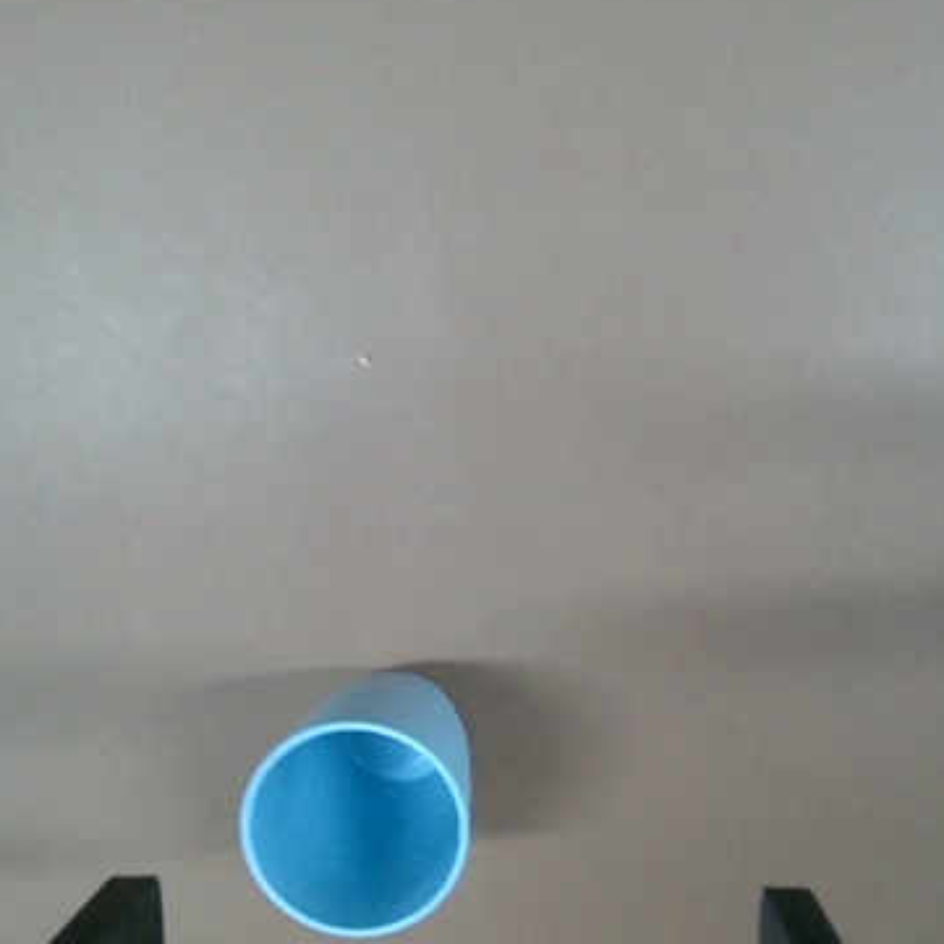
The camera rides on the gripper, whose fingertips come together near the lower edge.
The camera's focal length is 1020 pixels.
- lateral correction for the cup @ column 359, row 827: left
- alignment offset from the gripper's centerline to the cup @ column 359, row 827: left by 5.9 cm, down by 7.2 cm
